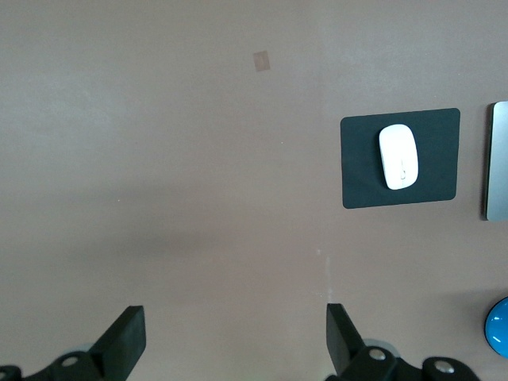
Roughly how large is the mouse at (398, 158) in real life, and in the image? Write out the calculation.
Real span ≈ 10.8 cm
Edge pixels: (394, 125), (403, 187)
Span in the image = √((403 − 394)² + (187 − 125)²) = 63 px
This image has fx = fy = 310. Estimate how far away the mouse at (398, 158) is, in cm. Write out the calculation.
Depth = focal length × real span / span in the image = 310 × 10.8 / 63 = 53.1 cm
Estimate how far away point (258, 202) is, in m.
0.56
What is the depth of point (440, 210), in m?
0.56
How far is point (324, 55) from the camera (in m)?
0.50
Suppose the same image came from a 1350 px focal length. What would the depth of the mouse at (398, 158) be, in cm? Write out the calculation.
Depth = focal length × real span / span in the image = 1350 × 10.8 / 63 = 231.4 cm
